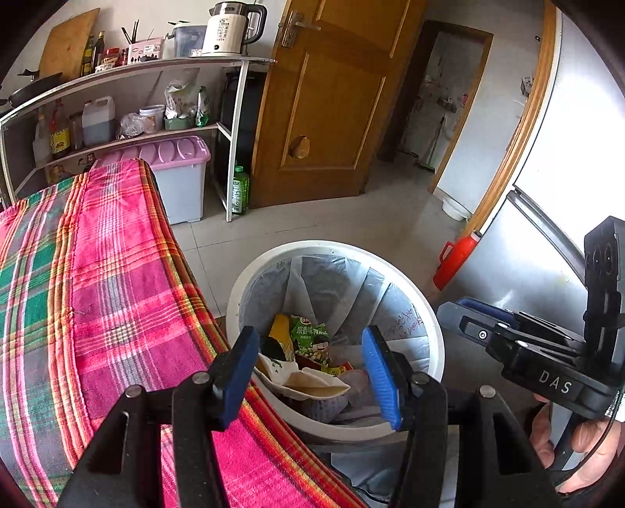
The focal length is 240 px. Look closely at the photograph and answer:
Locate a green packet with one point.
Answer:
[312,338]

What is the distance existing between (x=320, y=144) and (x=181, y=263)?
3.622 feet

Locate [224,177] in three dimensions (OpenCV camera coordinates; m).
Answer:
(-0.411, -0.444, 1.068)

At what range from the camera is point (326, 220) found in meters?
1.235

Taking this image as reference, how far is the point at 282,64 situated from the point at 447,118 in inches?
120.32

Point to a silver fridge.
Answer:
(547,242)

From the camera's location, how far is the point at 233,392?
75 millimetres

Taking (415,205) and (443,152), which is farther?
(443,152)

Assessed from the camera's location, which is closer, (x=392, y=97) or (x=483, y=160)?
(x=392, y=97)

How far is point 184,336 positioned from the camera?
0.141 meters

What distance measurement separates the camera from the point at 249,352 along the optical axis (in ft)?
0.331

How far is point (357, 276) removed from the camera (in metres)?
0.334

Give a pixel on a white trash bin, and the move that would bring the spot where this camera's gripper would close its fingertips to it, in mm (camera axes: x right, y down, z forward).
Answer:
[436,347], offset (145, 55, 105)

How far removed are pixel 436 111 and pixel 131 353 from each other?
3.685 metres

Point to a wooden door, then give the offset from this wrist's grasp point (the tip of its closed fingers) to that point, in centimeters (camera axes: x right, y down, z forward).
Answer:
[332,97], offset (11.1, -83.3, 78.4)

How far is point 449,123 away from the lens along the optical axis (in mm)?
2511

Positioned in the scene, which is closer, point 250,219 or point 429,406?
point 429,406

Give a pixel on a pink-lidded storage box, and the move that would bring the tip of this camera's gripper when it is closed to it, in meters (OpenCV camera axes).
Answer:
[180, 172], offset (-0.489, -0.402, 0.637)

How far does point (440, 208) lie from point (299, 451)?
7.524 ft

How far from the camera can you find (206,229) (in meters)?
0.975

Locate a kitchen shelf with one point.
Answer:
(129, 78)

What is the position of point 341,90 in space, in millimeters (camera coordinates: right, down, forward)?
(153, -843, 899)

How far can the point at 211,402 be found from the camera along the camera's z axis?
0.066 metres
